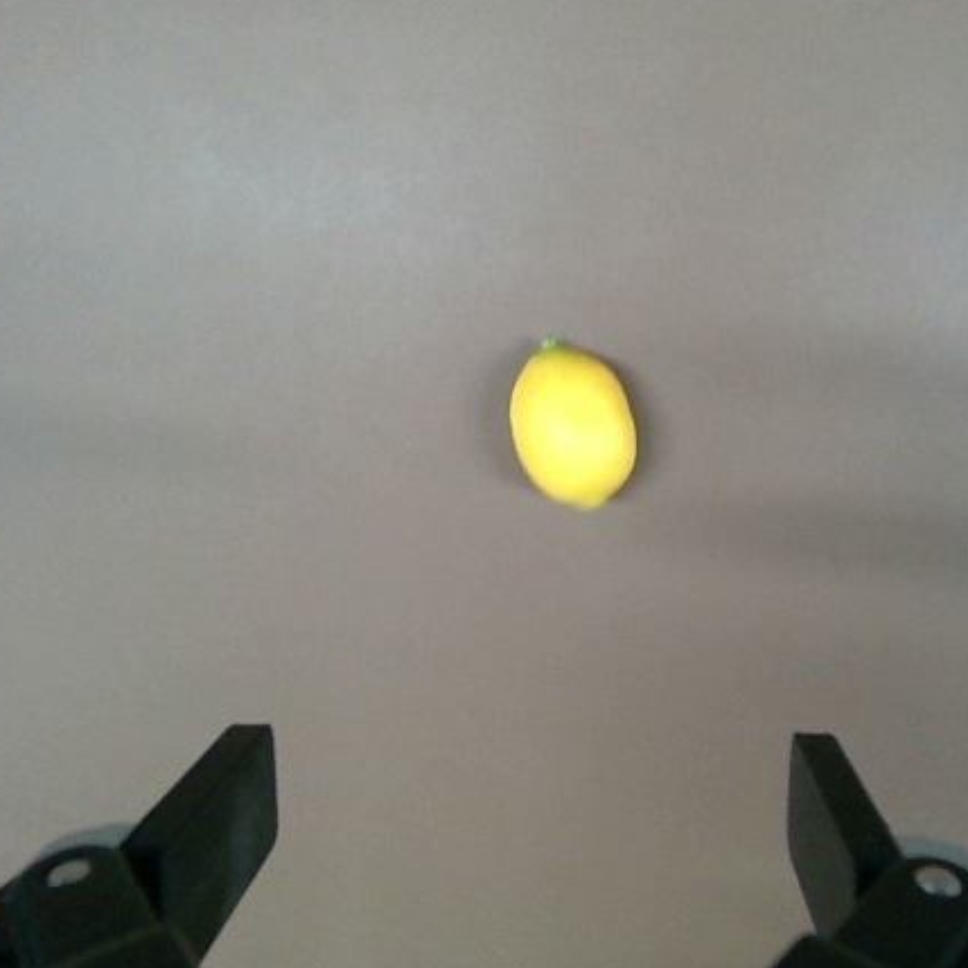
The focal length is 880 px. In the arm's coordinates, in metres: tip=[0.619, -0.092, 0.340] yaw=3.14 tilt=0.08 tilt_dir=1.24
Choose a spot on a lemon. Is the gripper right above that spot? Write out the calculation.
Lemon: pixel (574, 434)
Going straight down, the gripper lands at: (584, 469)
Gap right in the image ≈ -0.005 m
Gap up in the image ≈ 0.019 m
Image right, in the arm's axes = (cos(yaw), sin(yaw)) = (cos(3.14), sin(3.14)) = (-1.000, 0.002)
Image up, in the arm's axes = (-sin(yaw), cos(yaw)) = (-0.002, -1.000)
Move = gap right × image right + gap up × image up = -0.005 × (-1.000, 0.002) + 0.019 × (-0.002, -1.000) = (0.005, -0.019) m
Goal = tip + move = (0.619, -0.092) + (0.005, -0.019) = (0.624, -0.111) m
Length of the move = √(0.005² + (-0.019)²) = 0.01965 m
Lined up (within 0.02 m)? 0.01965 < 0.02, so yes
